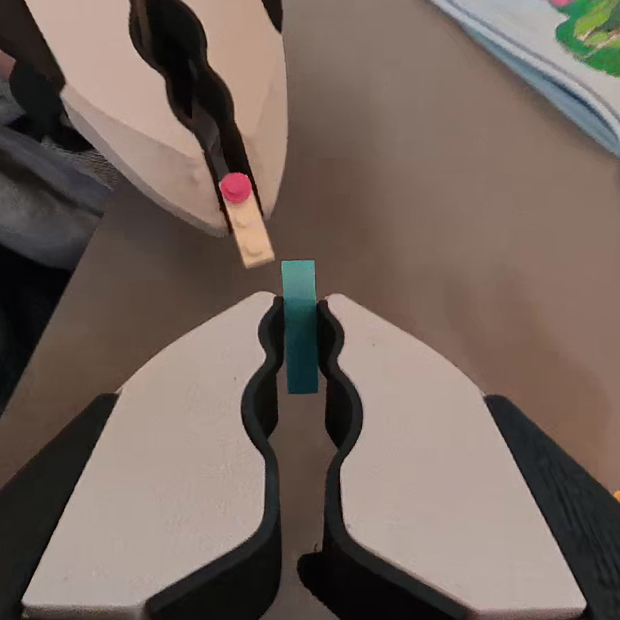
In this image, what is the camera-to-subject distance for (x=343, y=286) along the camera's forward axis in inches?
9.26

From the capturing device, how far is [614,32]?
0.879 ft

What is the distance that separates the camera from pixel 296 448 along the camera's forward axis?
8.21 inches

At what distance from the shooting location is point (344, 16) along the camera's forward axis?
0.976ft

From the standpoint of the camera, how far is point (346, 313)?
0.118 meters

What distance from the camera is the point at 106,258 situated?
0.247 metres

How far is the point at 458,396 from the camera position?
0.311 feet
